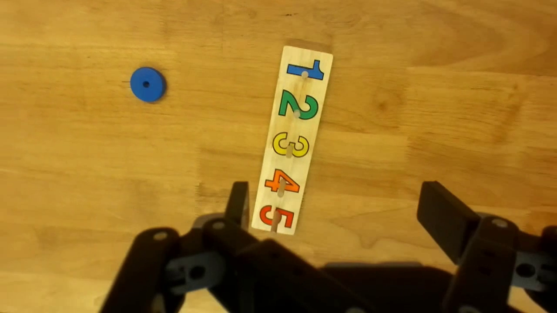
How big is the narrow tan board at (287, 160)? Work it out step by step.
Physical size: about 22.0 cm
Opposite edges: (274, 231), (308, 49)
Size in the image = sqrt((308 - 274)^2 + (231 - 49)^2) = 185 px
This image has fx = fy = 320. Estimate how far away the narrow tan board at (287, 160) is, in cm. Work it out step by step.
Distance = focal length * physical size / size in the image = 320 * 22.0 / 185 = 38.1 cm
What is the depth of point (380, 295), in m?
0.084
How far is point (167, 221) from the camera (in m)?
0.411
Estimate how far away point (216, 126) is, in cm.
37.4
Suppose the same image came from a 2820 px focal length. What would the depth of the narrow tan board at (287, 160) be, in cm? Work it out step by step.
Distance = focal length * physical size / size in the image = 2820 * 22.0 / 185 = 335.4 cm
